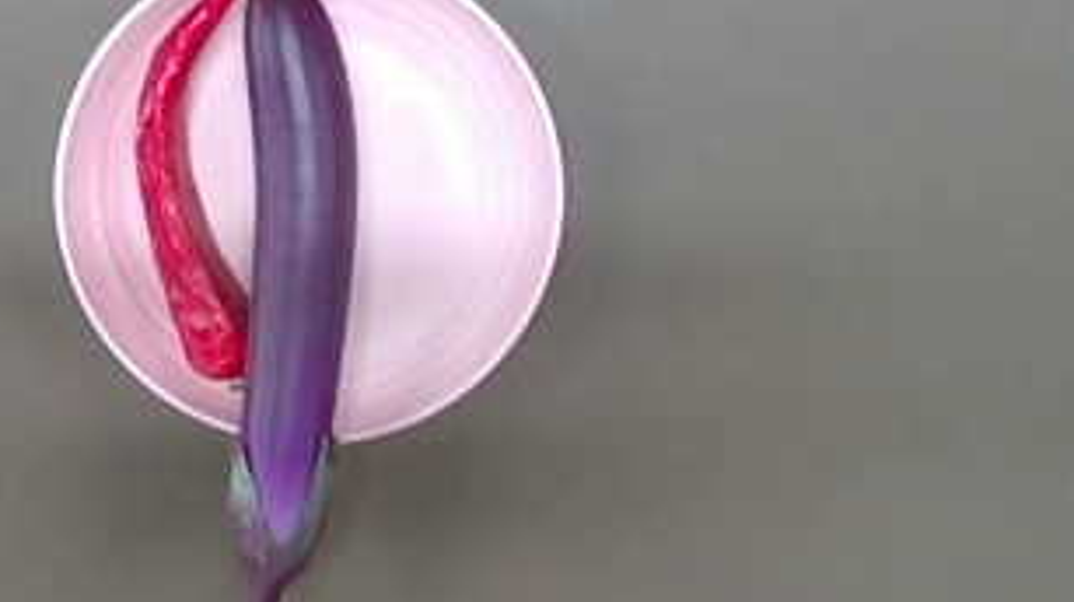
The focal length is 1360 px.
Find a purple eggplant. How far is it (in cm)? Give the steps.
Location: (299, 71)
Opposite edges: (253, 300), (348, 303)
Span in the image = √((348 − 253)² + (303 − 300)²) = 95 px
True span ≈ 3.6 cm
Depth = focal length × true span / span in the image = 1360 × 3.6 / 95 = 51.5 cm
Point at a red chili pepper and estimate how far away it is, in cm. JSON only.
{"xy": [204, 295], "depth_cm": 53.5}
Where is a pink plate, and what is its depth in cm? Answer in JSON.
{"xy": [460, 173], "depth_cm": 54.6}
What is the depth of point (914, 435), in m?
0.561
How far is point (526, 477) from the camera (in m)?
0.568
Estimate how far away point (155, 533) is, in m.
0.574
